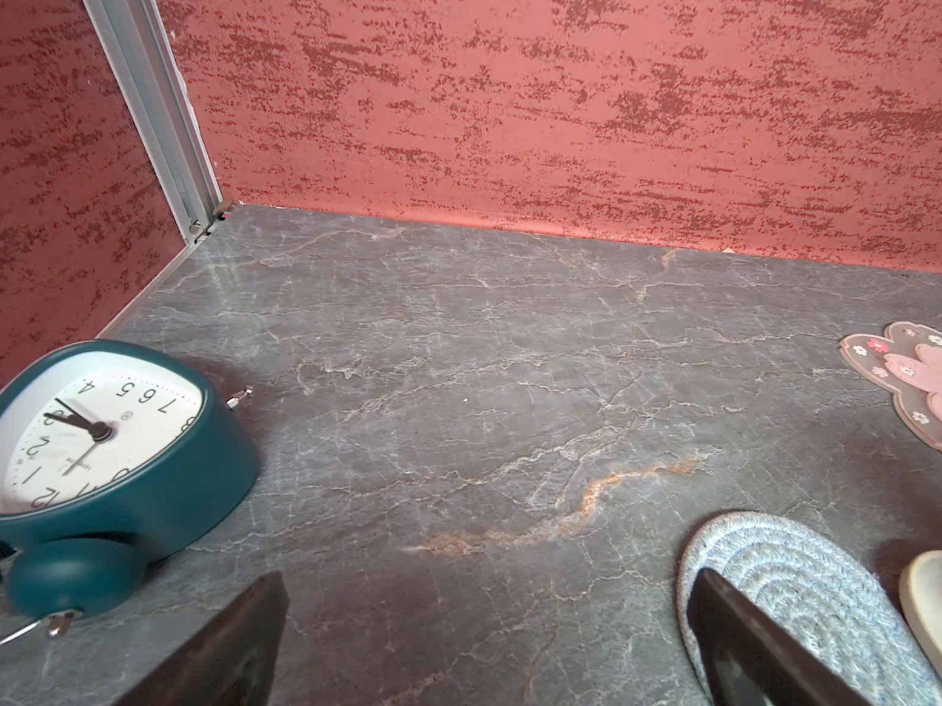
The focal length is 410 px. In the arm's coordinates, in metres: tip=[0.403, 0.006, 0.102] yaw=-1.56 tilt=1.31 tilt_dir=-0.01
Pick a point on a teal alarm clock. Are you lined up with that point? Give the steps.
Teal alarm clock: at (86, 434)
Where the gripper would land, going straight down: (465, 691)
Offset right in the image ≈ -0.155 m
Offset up in the image ≈ 0.064 m
Image right, in the arm's axes = (cos(yaw), sin(yaw)) = (cos(-1.56), sin(-1.56)) = (0.011, -1.000)
Image up, in the arm's axes = (-sin(yaw), cos(yaw)) = (1.000, 0.011)
Move = offset right × image right + offset up × image up = -0.155 × (0.011, -1.000) + 0.064 × (1.000, 0.011) = (0.062, 0.156) m
Target = tip + move = (0.403, 0.006) + (0.062, 0.156) = (0.465, 0.162) m
Distance to move = √(0.062² + 0.156²) = 0.168 m
Lined up (within 0.02 m)? 0.168 ≥ 0.02, so no
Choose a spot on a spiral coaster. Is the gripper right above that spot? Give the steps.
Spiral coaster: at (804, 603)
Where the gripper would land, going straight down: (465, 691)
Offset right in the image ≈ 0.153 m
Offset up in the image ≈ 0.031 m
Image right, in the arm's axes = (cos(yaw), sin(yaw)) = (cos(-1.56), sin(-1.56)) = (0.011, -1.000)
Image up, in the arm's axes = (-sin(yaw), cos(yaw)) = (1.000, 0.011)
Move = offset right × image right + offset up × image up = 0.153 × (0.011, -1.000) + 0.031 × (1.000, 0.011) = (0.033, -0.153) m
Target = tip + move = (0.403, 0.006) + (0.033, -0.153) = (0.436, -0.147) m
Distance to move = √(0.033² + (-0.153)²) = 0.157 m
Lined up (within 0.02 m)? 0.157 ≥ 0.02, so no
